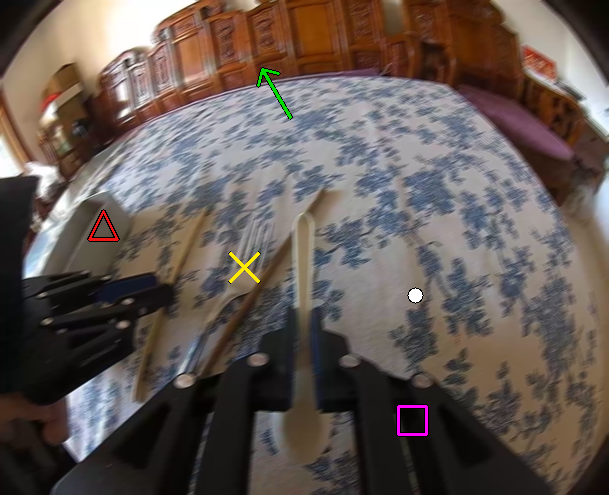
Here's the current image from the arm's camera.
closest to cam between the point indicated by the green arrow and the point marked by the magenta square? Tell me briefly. The point marked by the magenta square is closest.
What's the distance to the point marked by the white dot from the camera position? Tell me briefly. About 14.1 cm.
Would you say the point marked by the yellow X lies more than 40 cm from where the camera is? Nope
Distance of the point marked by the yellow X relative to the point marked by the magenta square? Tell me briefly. That's roughly 15.1 cm.
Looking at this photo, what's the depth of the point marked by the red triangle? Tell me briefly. About 19.5 cm from the camera.
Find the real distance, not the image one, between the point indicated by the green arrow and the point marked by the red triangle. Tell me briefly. Around 118.0 cm, point to point.
